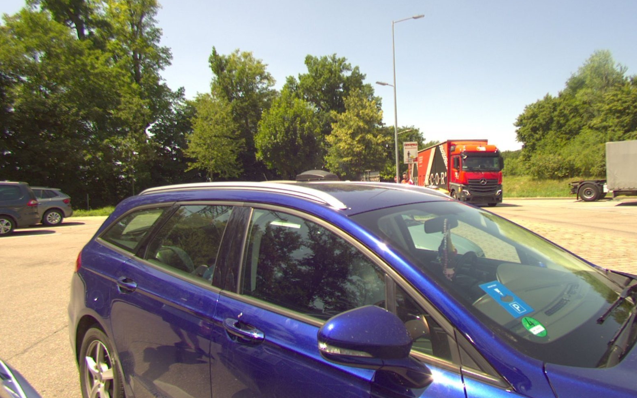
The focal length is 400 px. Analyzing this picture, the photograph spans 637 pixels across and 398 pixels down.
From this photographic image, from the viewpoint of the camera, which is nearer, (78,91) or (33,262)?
(33,262)

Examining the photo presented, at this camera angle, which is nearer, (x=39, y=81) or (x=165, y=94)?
(x=39, y=81)

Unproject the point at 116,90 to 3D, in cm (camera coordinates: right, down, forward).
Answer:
(-1563, -816, 3164)

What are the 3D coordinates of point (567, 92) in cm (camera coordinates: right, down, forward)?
(3485, -1444, 5449)

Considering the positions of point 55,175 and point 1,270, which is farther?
point 55,175

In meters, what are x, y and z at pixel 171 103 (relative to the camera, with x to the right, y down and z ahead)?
(-15.52, -9.84, 43.22)

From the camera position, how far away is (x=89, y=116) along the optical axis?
84.5 ft

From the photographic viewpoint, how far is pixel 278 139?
112 feet

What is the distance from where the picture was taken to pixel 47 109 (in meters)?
25.3

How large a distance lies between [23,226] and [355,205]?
14.7 m

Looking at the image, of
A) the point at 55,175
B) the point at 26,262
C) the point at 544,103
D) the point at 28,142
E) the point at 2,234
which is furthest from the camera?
the point at 544,103

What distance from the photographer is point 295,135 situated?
115ft

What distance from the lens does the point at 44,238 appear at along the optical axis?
41.9 feet

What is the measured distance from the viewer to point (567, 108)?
4478 centimetres

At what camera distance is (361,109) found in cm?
2442

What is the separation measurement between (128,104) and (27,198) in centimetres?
1622

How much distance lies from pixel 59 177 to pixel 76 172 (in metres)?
1.87

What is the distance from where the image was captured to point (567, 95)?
47.8 metres

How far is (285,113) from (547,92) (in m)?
32.7

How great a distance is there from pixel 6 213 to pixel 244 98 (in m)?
36.9

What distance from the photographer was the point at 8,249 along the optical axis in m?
10.4

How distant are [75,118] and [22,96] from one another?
9.48 ft

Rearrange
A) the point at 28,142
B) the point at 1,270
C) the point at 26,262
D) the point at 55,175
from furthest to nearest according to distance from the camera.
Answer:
the point at 55,175 > the point at 28,142 > the point at 26,262 > the point at 1,270
